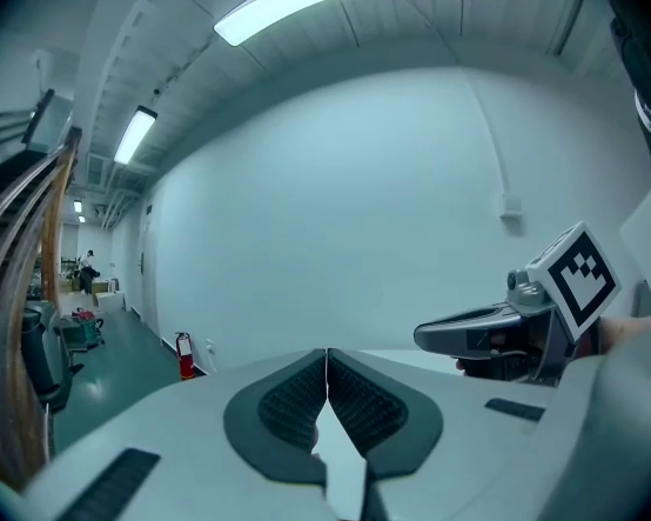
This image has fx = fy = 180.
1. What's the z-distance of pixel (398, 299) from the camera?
70.4 centimeters
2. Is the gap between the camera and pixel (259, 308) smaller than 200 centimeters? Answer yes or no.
yes
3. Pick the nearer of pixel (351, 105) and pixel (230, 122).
pixel (351, 105)
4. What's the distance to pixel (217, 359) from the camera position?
118.2 centimeters
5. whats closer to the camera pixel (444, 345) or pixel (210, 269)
pixel (444, 345)
